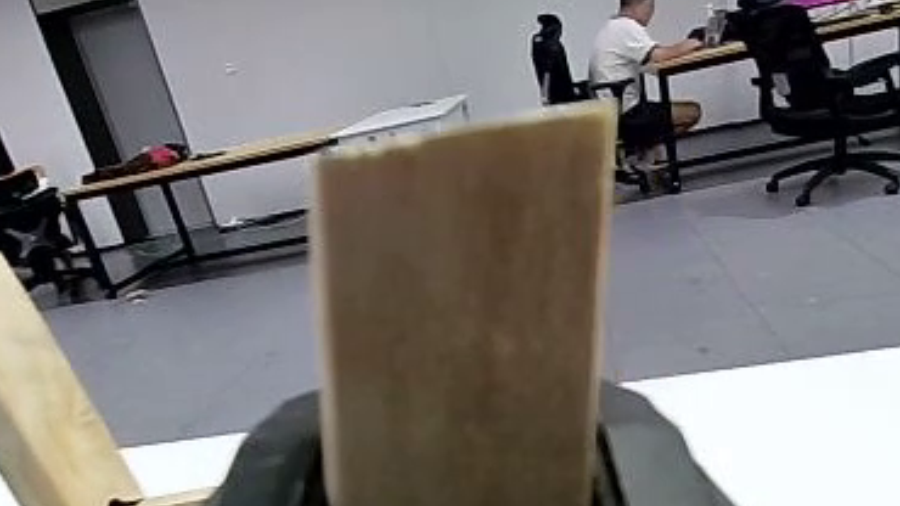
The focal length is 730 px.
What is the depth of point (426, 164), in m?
0.06
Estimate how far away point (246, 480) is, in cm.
7.0
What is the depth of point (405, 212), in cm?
6.2
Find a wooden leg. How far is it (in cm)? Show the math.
Pixel: (458, 276)
Edges: (327, 471), (589, 471)
Apparent size = 589 - 327 = 262 px
Actual size ≈ 2.4 cm
Distance from the camera = focal length · actual size / apparent size = 730 · 2.4 / 262 = 6.7 cm
